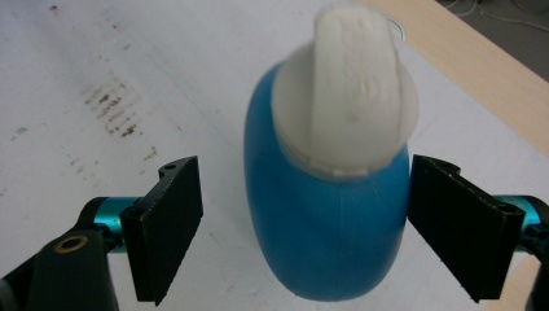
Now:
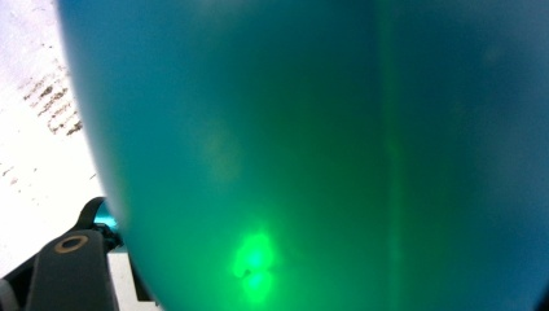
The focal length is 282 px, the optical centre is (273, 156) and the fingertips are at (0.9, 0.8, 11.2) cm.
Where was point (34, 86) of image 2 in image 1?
[94, 92]
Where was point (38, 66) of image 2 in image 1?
[96, 76]
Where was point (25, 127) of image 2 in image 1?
[86, 126]
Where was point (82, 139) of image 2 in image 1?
[133, 141]
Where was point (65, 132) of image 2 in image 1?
[119, 134]
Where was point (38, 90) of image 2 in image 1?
[97, 96]
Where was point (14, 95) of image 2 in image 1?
[77, 98]
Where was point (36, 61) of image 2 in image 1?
[95, 71]
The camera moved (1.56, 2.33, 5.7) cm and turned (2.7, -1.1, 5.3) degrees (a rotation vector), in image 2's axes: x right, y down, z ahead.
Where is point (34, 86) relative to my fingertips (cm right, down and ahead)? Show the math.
Same point in image 1: (94, 92)
Lens distortion: small
Without the rotation = (94, 92) rotated by (-2.7, 1.1, -5.3) degrees = (98, 123)
Shift in x = 98 − 34 = 64 px
Pixels from centre = 98 − 273 = -175 px
Depth = (focal length × move right − pixels from centre × move ahead) / shift = (282 × 1.56 − (-175) × 5.7) / 64 = (439.92 − (-997.5)) / 64 = 1437.42 / 64 = 22.5 cm
Right of the camera ≈ -19.3 cm
Down from the camera ≈ -5.7 cm
Offset = (right, down, depth) − fingertips = (-19.3, -5.7, 22.5) − (0.9, 0.8, 11.2) = (-20.2, -6.5, 11.3) cm
Between the fingers? no
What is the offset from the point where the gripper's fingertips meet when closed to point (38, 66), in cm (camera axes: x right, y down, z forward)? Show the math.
Same point in image 1: (96, 76)
Lens distortion: small
Without the rotation = (96, 76) rotated by (-2.7, 1.1, -5.3) degrees = (99, 107)
Shift in x = 99 − 38 = 61 px
Pixels from centre = 99 − 273 = -174 px
Depth = (focal length × move right − pixels from centre × move ahead) / shift = (282 × 1.56 − (-174) × 5.7) / 61 = (439.92 − (-991.8)) / 61 = 1431.72 / 61 = 23.5 cm
Right of the camera ≈ -19.8 cm
Down from the camera ≈ -7.5 cm
Offset = (right, down, depth) − fingertips = (-19.8, -7.5, 23.5) − (0.9, 0.8, 11.2) = (-20.7, -8.3, 12.3) cm
Between the fingers? no
